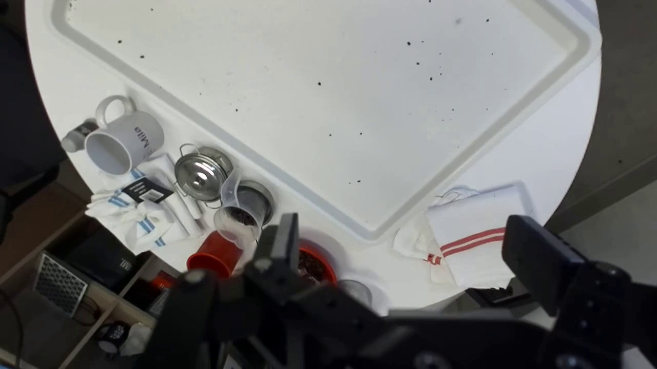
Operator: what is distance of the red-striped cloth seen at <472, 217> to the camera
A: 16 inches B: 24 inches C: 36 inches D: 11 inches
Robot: B: 24 inches
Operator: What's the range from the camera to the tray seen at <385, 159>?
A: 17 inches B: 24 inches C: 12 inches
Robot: B: 24 inches
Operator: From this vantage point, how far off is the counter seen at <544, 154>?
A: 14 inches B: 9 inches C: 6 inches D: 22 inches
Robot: D: 22 inches
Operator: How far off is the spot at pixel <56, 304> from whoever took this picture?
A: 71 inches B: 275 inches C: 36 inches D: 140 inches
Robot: A: 71 inches
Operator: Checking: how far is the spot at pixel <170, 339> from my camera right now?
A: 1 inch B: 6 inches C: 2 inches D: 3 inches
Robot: D: 3 inches
